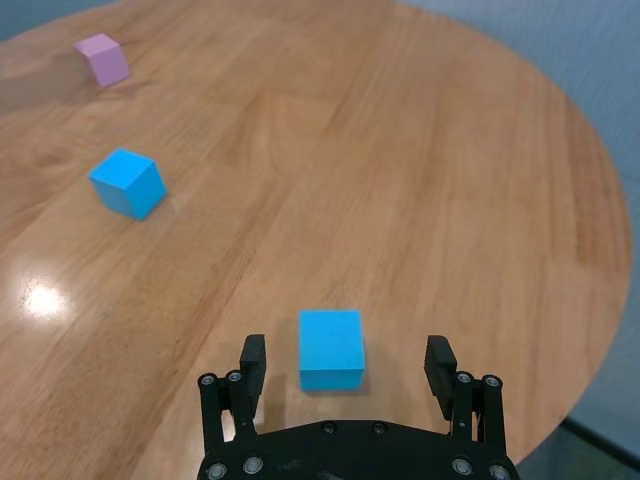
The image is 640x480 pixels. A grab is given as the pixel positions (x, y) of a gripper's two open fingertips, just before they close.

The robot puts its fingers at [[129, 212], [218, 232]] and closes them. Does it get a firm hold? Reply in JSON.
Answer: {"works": false, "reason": "finger_hits_object"}

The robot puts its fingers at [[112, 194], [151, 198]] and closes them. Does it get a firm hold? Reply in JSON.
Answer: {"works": false, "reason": "too_narrow"}

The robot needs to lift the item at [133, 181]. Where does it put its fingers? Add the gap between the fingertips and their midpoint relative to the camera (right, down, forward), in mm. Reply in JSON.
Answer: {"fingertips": [[91, 191], [172, 201]], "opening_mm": 59, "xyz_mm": [-129, -31, 270]}

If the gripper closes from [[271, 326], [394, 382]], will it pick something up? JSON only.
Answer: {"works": true}

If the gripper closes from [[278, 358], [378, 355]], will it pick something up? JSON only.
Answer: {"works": true}

